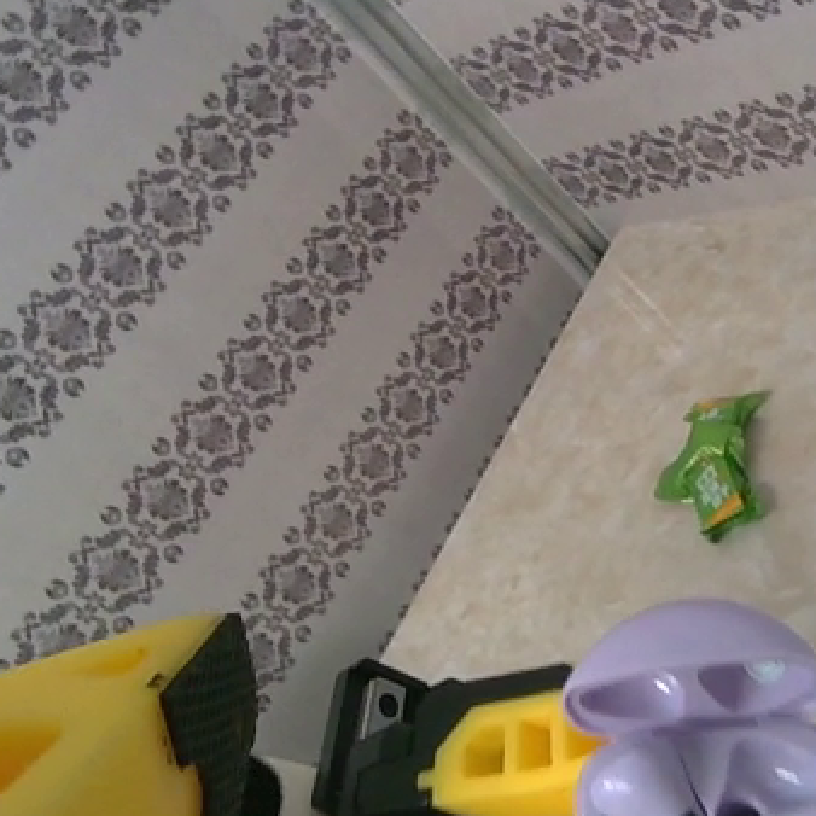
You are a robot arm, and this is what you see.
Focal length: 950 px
Gripper needs to go left or right to reach the open case at column 701, row 766?
=> Right.
In the image seen by the wrist camera, must the arm shift upward or downward to aim at the open case at column 701, row 766?
=> Down.
How far forward of the tool tip is the open case at column 701, row 766, along the tool axis?
=> About 1.6 inches.
